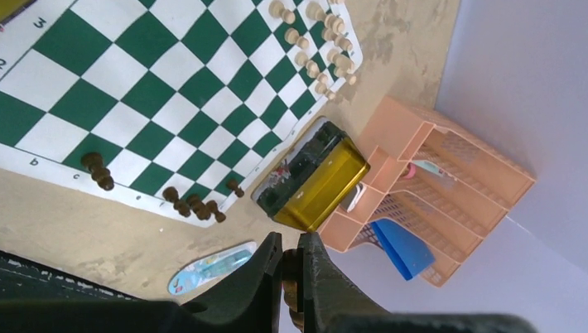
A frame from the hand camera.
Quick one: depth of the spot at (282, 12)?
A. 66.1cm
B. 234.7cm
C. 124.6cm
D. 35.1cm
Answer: D.
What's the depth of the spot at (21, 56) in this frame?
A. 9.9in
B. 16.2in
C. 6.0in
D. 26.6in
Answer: A.
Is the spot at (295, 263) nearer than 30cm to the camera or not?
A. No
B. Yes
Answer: B.
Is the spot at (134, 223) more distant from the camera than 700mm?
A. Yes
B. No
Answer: B.
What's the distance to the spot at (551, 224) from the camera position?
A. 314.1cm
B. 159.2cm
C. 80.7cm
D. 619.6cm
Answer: C.
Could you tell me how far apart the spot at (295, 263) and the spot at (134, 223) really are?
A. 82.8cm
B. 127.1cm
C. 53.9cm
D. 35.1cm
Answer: D.
